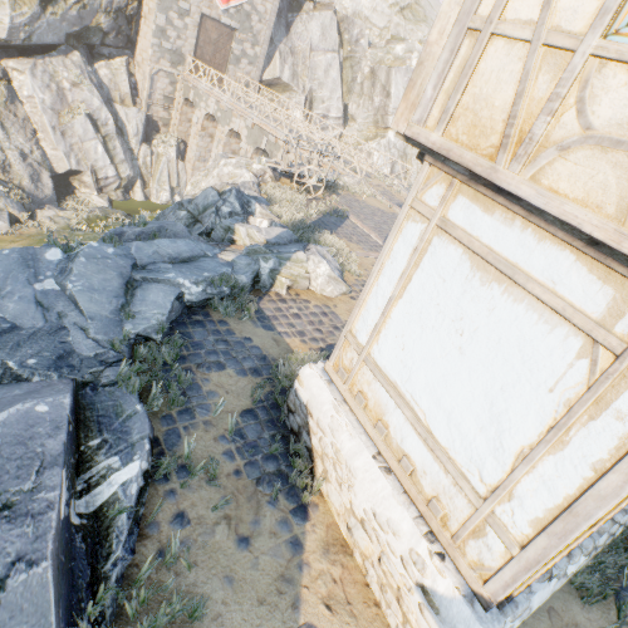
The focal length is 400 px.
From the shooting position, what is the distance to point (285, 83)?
34.1m

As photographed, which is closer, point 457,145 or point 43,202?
point 457,145

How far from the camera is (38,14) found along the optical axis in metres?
22.0

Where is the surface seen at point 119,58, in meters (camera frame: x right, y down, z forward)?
(-13.08, -17.43, 27.45)

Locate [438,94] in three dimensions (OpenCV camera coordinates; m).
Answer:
(1.16, -2.03, 3.57)

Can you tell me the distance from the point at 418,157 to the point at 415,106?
0.69 metres

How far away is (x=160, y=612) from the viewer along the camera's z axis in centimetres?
354

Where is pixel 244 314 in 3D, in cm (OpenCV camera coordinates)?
(-124, -1, 739)

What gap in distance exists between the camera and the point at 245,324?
23.9ft

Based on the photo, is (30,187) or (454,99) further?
(30,187)

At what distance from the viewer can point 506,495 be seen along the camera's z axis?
10.9 feet

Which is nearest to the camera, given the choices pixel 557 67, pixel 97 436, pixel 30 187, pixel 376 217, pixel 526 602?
pixel 557 67

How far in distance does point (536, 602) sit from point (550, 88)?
446 cm

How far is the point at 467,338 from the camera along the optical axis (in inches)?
142

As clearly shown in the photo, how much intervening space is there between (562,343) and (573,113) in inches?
64.5

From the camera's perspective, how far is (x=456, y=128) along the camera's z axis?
11.2 feet

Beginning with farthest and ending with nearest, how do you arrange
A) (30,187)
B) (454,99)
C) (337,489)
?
(30,187) > (337,489) > (454,99)

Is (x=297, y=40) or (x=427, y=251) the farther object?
(x=297, y=40)

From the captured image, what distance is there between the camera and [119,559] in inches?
147

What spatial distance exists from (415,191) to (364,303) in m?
1.41

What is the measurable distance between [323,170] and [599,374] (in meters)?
13.3

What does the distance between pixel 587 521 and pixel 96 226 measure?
25356 millimetres

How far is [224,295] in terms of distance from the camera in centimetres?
756
